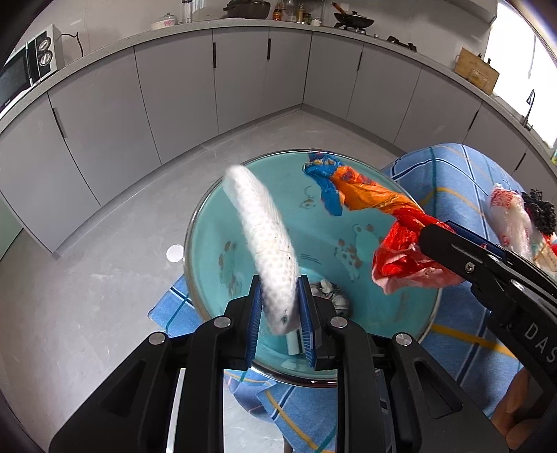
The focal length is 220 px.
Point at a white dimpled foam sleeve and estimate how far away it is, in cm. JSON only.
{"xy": [269, 246], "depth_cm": 11.4}
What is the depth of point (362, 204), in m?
0.15
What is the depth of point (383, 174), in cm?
21.0
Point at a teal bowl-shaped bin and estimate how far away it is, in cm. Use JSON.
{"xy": [335, 249], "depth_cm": 32.4}
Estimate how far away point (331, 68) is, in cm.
120.4
